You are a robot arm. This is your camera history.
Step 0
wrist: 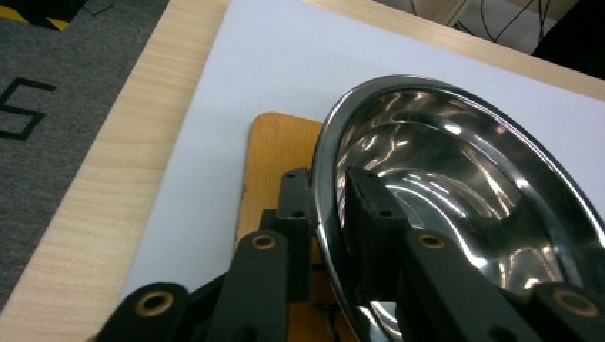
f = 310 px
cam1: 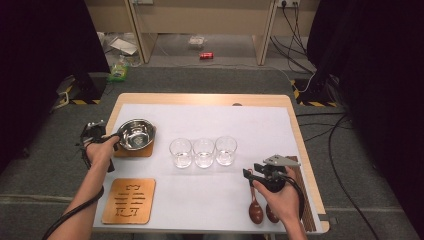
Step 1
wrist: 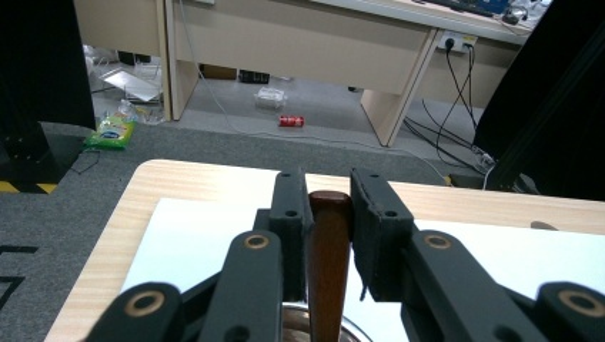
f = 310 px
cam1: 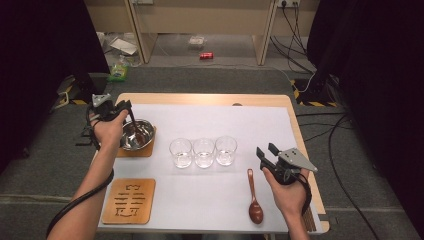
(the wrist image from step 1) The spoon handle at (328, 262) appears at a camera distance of 98 millimetres.
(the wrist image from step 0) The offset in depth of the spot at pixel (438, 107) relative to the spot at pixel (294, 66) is -61 millimetres.
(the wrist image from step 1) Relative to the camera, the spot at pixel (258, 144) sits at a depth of 1594 millimetres.
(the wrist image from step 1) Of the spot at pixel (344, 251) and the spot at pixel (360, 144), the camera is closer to the spot at pixel (344, 251).
